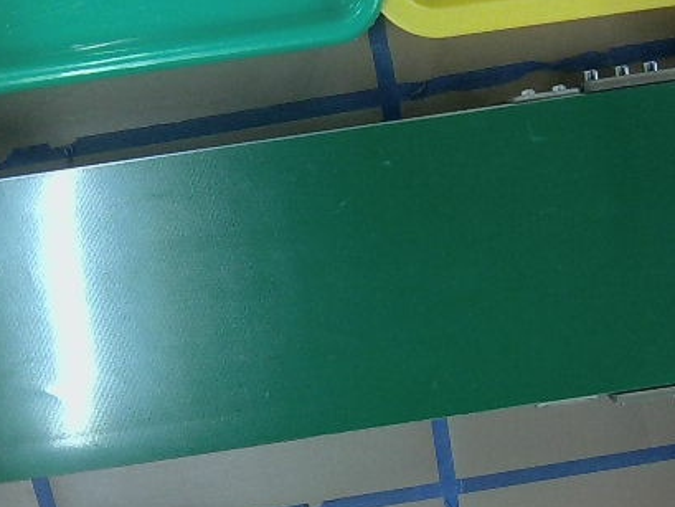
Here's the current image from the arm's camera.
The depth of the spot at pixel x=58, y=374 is 39.2 cm.
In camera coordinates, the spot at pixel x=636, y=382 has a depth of 37.3 cm.
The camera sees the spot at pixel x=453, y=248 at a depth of 37.1 cm.
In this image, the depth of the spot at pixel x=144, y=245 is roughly 38.1 cm.
